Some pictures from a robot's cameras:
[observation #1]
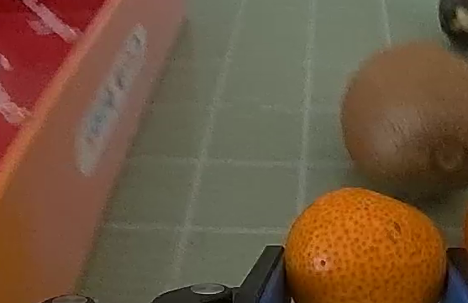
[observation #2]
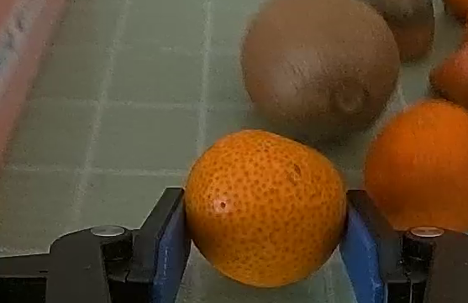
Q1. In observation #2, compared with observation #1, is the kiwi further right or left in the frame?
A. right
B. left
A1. B

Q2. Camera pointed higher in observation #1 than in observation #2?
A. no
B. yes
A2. B

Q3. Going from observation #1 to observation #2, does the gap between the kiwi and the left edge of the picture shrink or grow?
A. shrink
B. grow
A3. A

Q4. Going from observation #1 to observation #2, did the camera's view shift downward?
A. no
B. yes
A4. B

